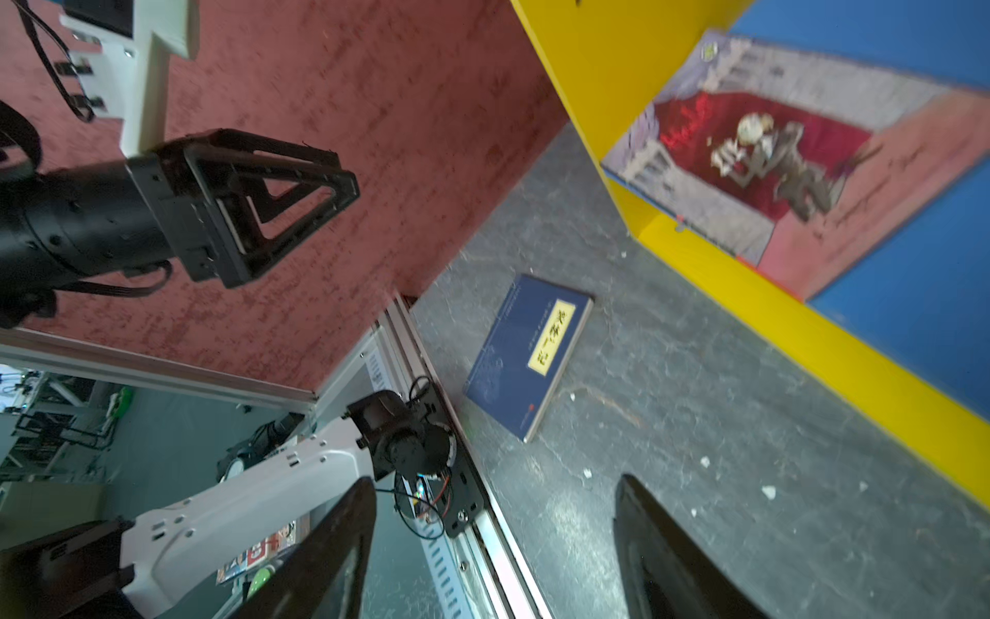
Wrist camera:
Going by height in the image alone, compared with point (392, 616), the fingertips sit higher.
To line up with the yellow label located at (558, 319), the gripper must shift right.
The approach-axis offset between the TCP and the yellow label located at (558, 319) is 0.34 metres.
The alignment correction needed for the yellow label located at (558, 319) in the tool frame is 0.10 metres right and 0.14 metres down.
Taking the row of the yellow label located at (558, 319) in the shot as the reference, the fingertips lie below it.
